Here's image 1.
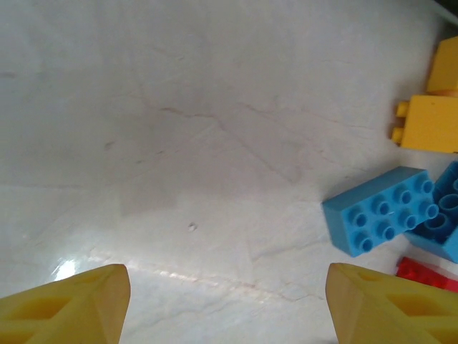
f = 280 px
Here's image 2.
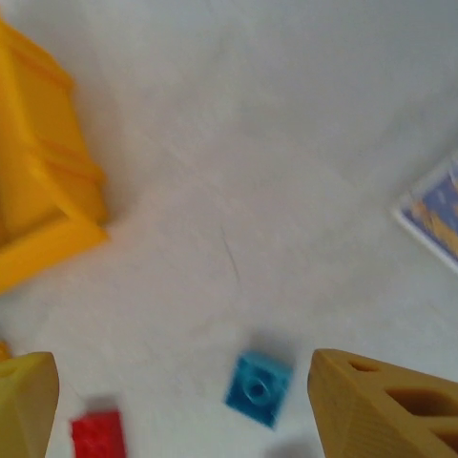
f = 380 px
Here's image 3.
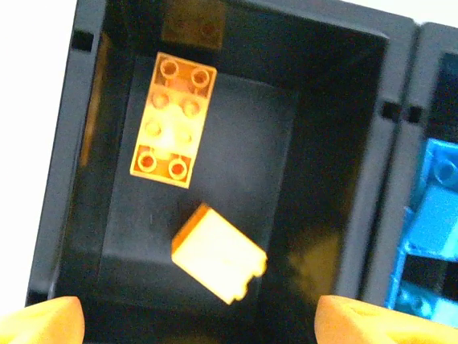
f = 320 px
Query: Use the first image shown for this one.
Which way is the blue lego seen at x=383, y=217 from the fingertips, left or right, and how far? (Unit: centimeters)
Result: right by 9.3
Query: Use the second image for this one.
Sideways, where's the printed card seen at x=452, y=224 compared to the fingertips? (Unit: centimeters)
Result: right by 13.6
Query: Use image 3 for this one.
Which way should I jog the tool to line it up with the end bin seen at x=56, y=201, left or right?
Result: left
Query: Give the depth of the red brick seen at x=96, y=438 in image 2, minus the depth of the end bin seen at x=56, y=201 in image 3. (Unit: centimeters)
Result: 14.7
